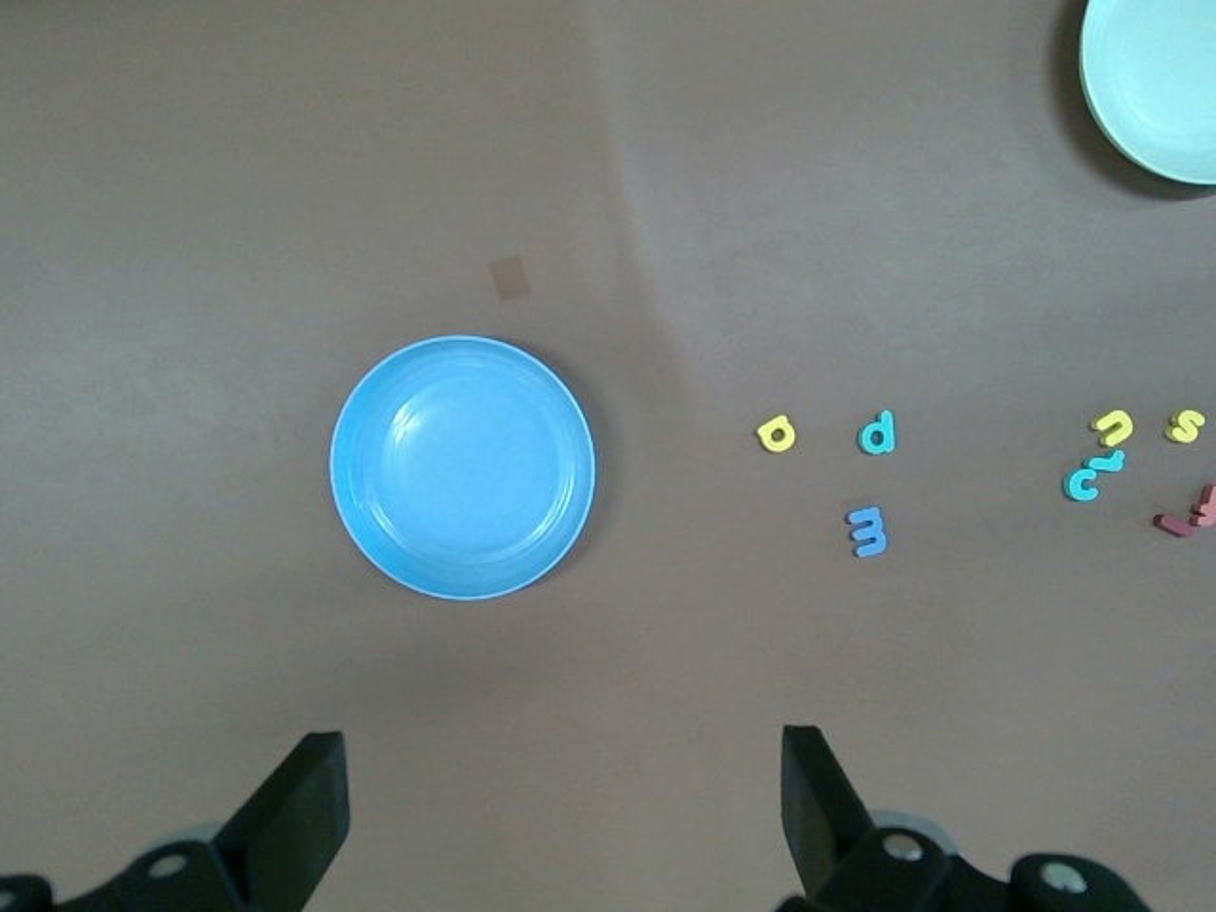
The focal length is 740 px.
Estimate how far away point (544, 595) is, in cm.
58.2
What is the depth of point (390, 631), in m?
0.587
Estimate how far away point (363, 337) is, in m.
0.563
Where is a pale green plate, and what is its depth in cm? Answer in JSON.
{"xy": [1158, 86], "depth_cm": 52.9}
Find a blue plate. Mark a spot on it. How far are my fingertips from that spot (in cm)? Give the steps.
Where the fingertips would meet: at (567, 742), depth ≈ 16.4 cm
Blue plate: at (460, 470), depth ≈ 56.7 cm
Ahead = object depth - fingertip depth = 56.7 - 16.4 = 40.3 cm
Right of the fingertips ≈ -10.7 cm
Down from the fingertips ≈ -5.8 cm
Distance = sqrt(ahead^2 + right^2 + down^2) = sqrt(40.3^2 + (-10.7)^2 + (-5.8)^2) = 42.1 cm
